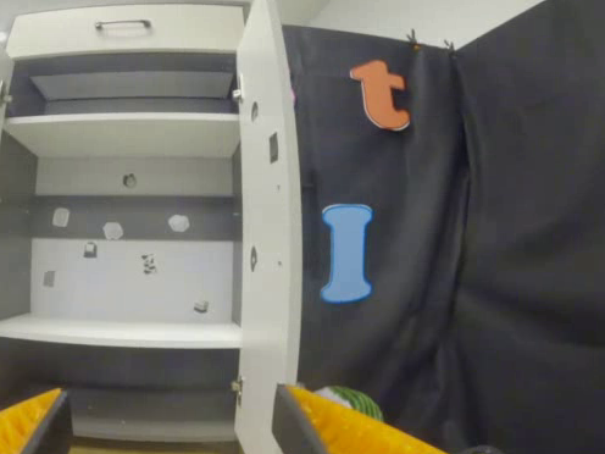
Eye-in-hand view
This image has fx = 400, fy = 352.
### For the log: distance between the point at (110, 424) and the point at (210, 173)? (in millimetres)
roughly 721 mm

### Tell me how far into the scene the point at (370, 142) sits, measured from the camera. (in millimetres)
roughly 1183 mm

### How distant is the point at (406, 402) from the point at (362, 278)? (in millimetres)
roughly 507 mm

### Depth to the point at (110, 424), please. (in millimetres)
roughly 637 mm

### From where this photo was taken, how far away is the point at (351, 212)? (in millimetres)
roughly 1136 mm

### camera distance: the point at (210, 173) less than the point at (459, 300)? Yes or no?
yes

